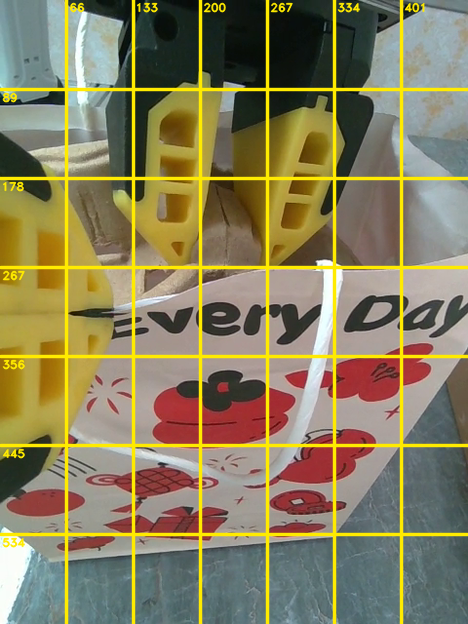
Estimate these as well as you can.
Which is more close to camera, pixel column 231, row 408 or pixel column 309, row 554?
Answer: pixel column 231, row 408
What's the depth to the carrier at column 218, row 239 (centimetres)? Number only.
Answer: 12.6
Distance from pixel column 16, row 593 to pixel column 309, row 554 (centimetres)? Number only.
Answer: 21.4
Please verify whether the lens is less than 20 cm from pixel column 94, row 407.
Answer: Yes.
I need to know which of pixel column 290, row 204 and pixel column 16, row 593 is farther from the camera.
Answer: pixel column 16, row 593
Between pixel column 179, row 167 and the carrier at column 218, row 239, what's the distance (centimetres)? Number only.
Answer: 2.5
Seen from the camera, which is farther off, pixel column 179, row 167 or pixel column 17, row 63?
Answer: pixel column 17, row 63
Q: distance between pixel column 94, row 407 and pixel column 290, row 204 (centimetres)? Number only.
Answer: 10.1
